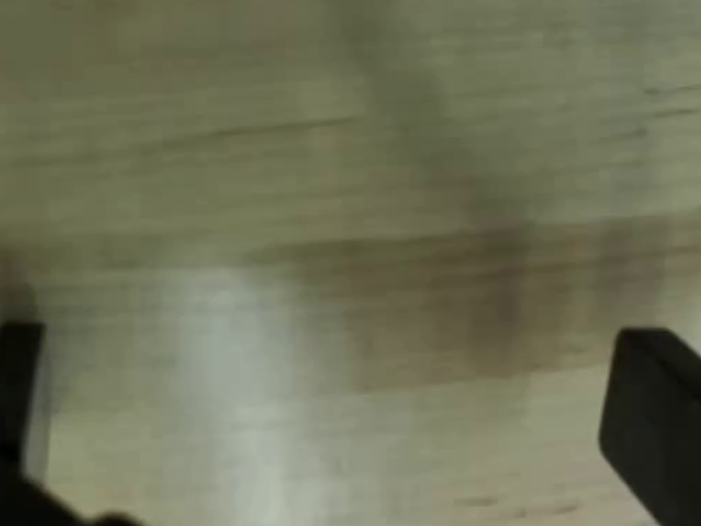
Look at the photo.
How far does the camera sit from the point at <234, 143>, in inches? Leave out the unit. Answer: 5.9
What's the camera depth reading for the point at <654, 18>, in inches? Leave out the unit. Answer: 6.5
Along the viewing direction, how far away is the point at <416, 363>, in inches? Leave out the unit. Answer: 6.8
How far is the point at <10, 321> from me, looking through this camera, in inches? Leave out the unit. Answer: 5.8
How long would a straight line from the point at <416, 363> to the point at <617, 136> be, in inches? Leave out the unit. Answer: 1.8
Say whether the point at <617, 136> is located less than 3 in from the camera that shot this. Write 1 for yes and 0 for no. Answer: 0
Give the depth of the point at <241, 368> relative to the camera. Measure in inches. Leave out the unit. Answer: 6.4
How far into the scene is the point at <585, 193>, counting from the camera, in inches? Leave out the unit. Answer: 6.7
